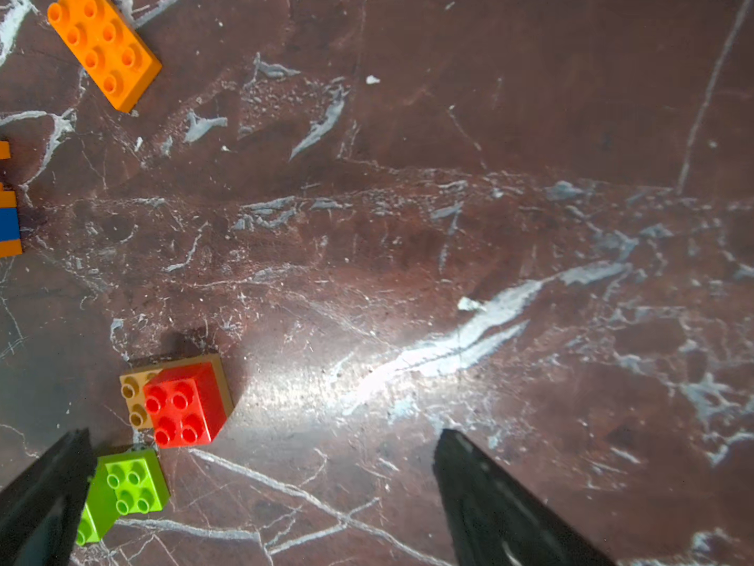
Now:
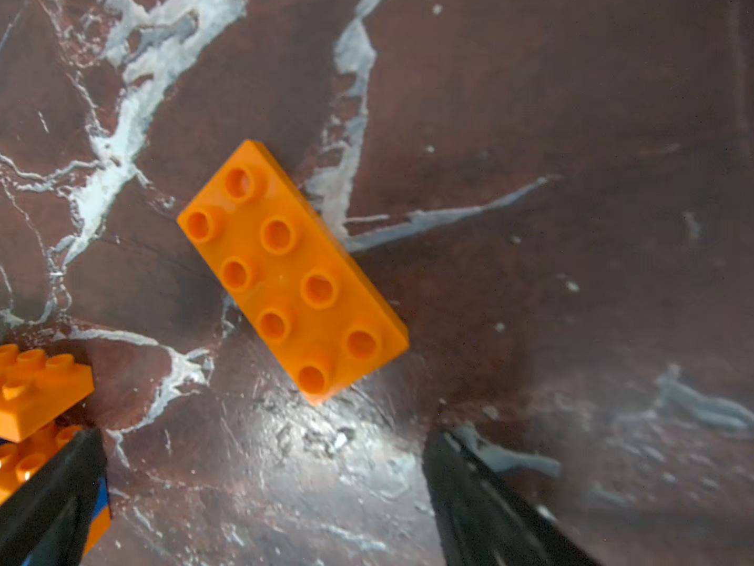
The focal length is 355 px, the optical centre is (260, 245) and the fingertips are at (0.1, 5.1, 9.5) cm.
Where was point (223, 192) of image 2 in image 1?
out of view
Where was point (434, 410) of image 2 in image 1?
[177, 107]
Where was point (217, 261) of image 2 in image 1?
[64, 31]
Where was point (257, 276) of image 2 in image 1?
[82, 34]
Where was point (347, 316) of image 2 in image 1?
[121, 44]
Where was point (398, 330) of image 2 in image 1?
[146, 52]
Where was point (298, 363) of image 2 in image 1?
[103, 77]
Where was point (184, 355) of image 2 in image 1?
[61, 116]
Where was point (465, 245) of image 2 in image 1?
[181, 14]
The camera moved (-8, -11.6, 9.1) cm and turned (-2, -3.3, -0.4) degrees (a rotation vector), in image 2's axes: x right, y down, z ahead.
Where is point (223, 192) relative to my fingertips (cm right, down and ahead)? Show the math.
Match in image 1: out of view, so can't triangulate
Estimated depth ≈ 9.4 cm
Right of the camera = (x - centre x) × depth / focal length = (223 - 260) × 9.4 / 355 = -1.0 cm
Down from the camera = (y - centre y) × depth / focal length = (192 - 245) × 9.4 / 355 = -1.4 cm
From the fingertips = (right, down, depth) - fingertips = (-1.0, -1.4, 9.4) - (0.1, 5.1, 9.5) = (-1.1, -6.5, -0.1) cm
Between the fingers? no
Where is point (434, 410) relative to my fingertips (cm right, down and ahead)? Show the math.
Match in image 1: (177, 107)
Lens distortion: small, but non-square pixels can throw off triangulation
Estimated depth ≈ 9.6 cm
Right of the camera ≈ 4.7 cm
Down from the camera ≈ 4.2 cm
From the fingertips = (right, down, depth) - fingertips = (4.7, 4.2, 9.6) - (0.1, 5.1, 9.5) = (4.6, -0.9, 0.1) cm
Between the fingers? maybe
